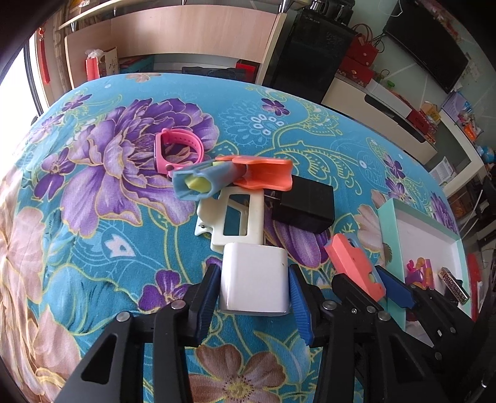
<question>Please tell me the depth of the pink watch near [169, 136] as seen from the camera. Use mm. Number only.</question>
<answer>172</answer>
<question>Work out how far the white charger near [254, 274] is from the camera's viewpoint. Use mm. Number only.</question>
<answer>106</answer>
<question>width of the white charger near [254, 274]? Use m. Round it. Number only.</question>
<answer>0.04</answer>
